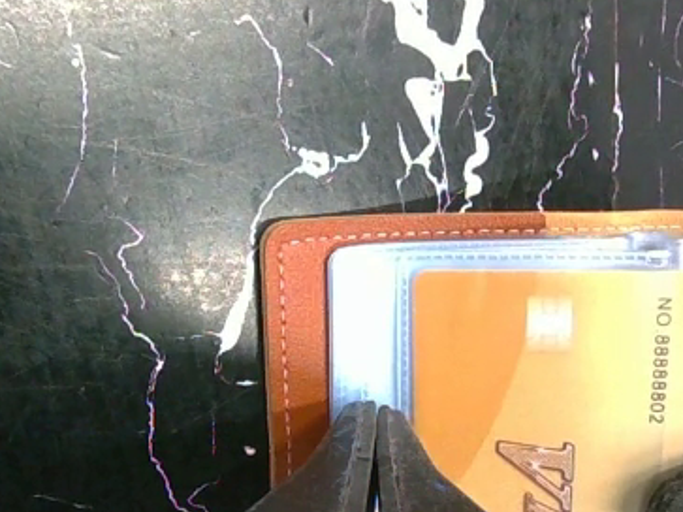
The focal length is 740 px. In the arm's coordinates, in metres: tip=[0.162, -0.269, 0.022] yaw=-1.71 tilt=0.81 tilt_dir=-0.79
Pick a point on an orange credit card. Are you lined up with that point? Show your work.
Orange credit card: pixel (548, 416)
Where the gripper would land if lowered vertically: (352, 412)
Gap right in the image ~ 0.029 m
Gap up in the image ~ 0.003 m
Image right, in the arm's axes = (cos(yaw), sin(yaw)) = (cos(-1.71), sin(-1.71)) = (-0.139, -0.990)
Image up, in the arm's axes = (-sin(yaw), cos(yaw)) = (0.990, -0.139)
Move = gap right * image right + gap up * image up = 0.029 * (-0.139, -0.990) + 0.003 * (0.990, -0.139) = (-0.001, -0.029) m
Target = tip + move = (0.162, -0.269) + (-0.001, -0.029) = (0.161, -0.298) m
Distance to move = sqrt((-0.001)**2 + (-0.029)**2) = 0.029 m
Lined up (within 0.02 m)? 0.029 >= 0.02, so no
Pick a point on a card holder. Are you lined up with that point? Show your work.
Card holder: pixel (300, 320)
Where the gripper would land if lowered vertically: (352, 412)
Gap right in the image ~ -0.013 m
Gap up in the image ~ 0.022 m
Image right, in the arm's axes = (cos(yaw), sin(yaw)) = (cos(-1.71), sin(-1.71)) = (-0.139, -0.990)
Image up, in the arm's axes = (-sin(yaw), cos(yaw)) = (0.990, -0.139)
Move = gap right * image right + gap up * image up = -0.013 * (-0.139, -0.990) + 0.022 * (0.990, -0.139) = (0.024, 0.010) m
Target = tip + move = (0.162, -0.269) + (0.024, 0.010) = (0.186, -0.259) m
Distance to move = sqrt(0.024**2 + 0.010**2) = 0.026 m
Lined up (within 0.02 m)? 0.026 >= 0.02, so no
